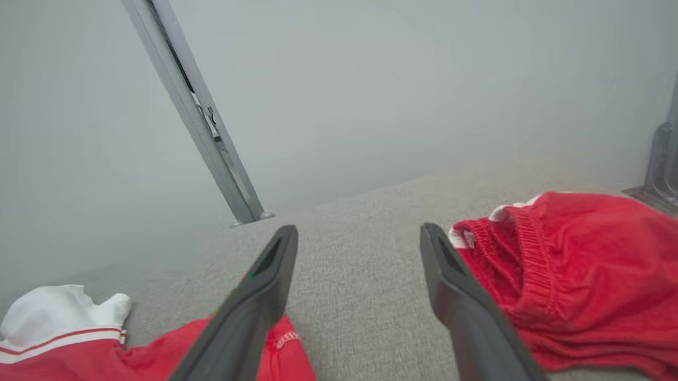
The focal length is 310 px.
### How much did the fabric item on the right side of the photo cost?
The photo does not show the price of that fabric item, so its cost cannot be determined.

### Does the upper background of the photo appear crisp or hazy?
The upper background appears hazy, with little visible detail.

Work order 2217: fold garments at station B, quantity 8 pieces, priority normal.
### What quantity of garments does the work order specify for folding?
The work order specifies a quantity of 8 pieces.

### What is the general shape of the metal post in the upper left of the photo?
The metal post is long, straight and narrow.

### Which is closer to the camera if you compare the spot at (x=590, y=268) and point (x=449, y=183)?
spot at (x=590, y=268)

